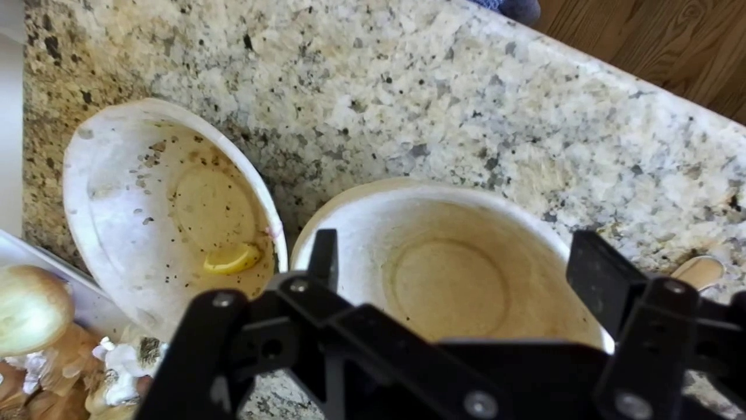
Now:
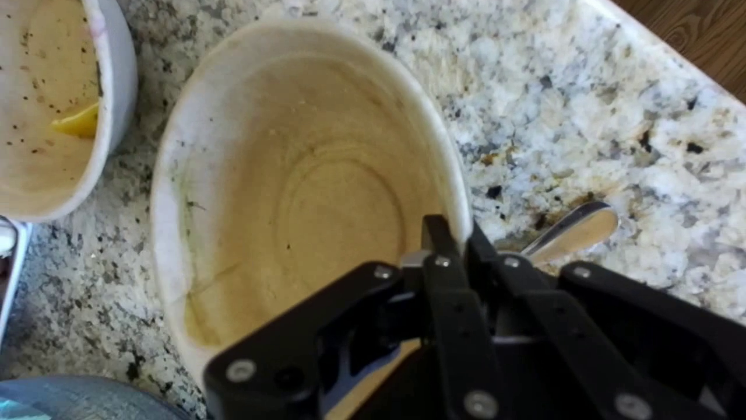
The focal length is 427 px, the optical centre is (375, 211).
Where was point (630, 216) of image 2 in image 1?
[733, 262]
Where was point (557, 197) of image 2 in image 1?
[664, 256]
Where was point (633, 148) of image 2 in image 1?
[724, 210]
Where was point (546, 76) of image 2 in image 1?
[636, 165]
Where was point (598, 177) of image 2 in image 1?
[698, 236]
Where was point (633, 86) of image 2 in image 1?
[714, 163]
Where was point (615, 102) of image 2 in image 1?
[701, 177]
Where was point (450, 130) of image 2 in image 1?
[558, 218]
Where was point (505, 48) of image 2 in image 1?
[596, 149]
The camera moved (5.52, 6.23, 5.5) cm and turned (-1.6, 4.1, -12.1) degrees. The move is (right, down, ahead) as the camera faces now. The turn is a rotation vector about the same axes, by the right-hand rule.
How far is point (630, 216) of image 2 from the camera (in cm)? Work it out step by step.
Match in image 1: (733, 262)
Lens distortion: small
Corrected for the turn = (733, 262) rotated by (1.6, -4.1, 12.1) degrees = (666, 314)
Parallax in y = 314 - 216 = 98 px
Pixels from centre = 314 - 211 = 103 px
Depth = (focal length * move down - pixels from centre * move ahead) / parallax = (427 * 6.23 - 103 * 5.5) / 98 = (2660.21 - 566.5) / 98 = 2093.71 / 98 = 21.4 cm
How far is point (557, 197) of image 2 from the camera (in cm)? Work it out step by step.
Match in image 1: (664, 256)
Lens distortion: small
Corrected for the turn = (664, 256) rotated by (1.6, -4.1, 12.1) degrees = (607, 296)
Parallax in y = 296 - 197 = 99 px
Pixels from centre = 296 - 211 = 85 px
Depth = (focal length * move down - pixels from centre * move ahead) / parallax = (427 * 6.23 - 85 * 5.5) / 99 = (2660.21 - 467.5) / 99 = 2192.71 / 99 = 22.1 cm
